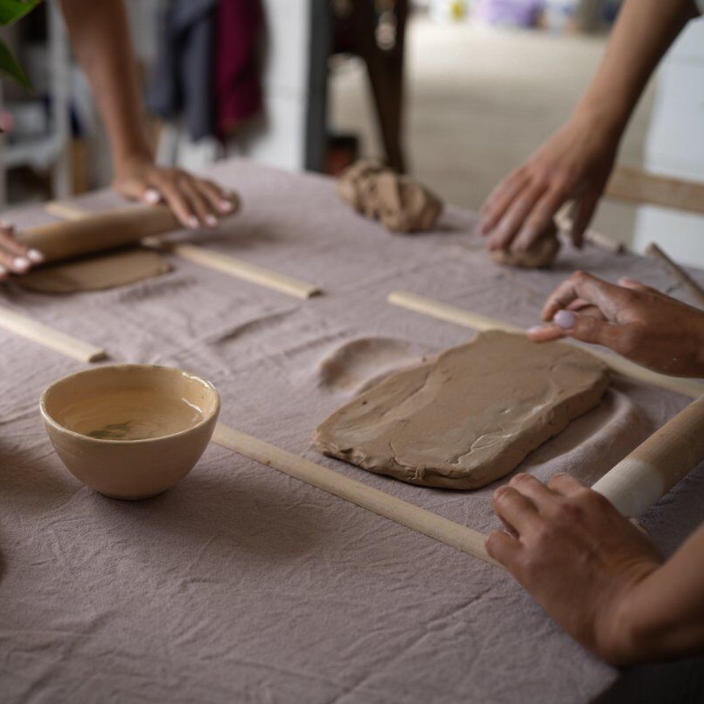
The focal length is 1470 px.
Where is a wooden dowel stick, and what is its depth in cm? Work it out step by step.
Pixel: (355, 491)
Edges: (215, 432), (495, 562)
Apparent size = sqrt((495 - 215)**2 + (562 - 432)**2) = 309 px
Actual size ~ 23.8 cm
Depth = focal length * actual size / apparent size = 1470 * 23.8 / 309 = 113.2 cm
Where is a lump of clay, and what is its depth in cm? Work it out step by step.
Pixel: (466, 411)
Edges: (319, 449), (605, 370)
Apparent size = sqrt((605 - 319)**2 + (449 - 370)**2) = 297 px
Actual size ~ 25.0 cm
Depth = focal length * actual size / apparent size = 1470 * 25.0 / 297 = 123.7 cm
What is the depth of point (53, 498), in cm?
113.0
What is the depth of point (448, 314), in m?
1.465
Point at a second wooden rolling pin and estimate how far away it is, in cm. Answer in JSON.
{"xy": [73, 237], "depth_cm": 158.3}
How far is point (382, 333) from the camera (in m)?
1.430
